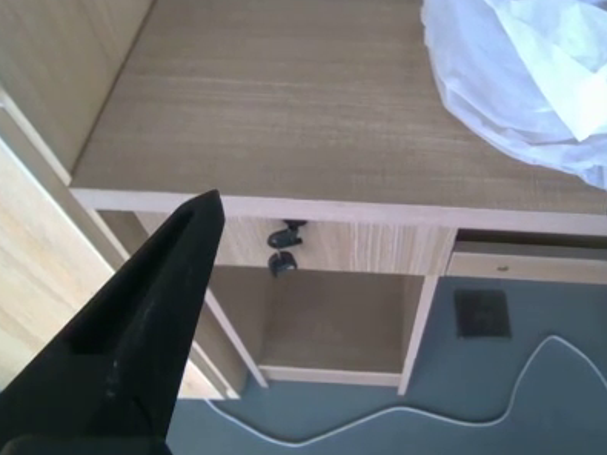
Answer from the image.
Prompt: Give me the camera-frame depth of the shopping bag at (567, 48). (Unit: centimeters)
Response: 32.6 cm.

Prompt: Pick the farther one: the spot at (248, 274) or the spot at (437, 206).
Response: The spot at (248, 274).

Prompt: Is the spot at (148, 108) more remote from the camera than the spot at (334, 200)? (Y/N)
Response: Y.

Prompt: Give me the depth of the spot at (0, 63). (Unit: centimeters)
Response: 34.4 cm.

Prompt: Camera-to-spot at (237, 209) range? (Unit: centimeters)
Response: 40.9 cm.

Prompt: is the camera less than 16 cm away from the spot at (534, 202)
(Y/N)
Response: N.

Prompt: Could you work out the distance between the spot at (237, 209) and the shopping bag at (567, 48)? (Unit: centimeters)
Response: 27.1 cm.

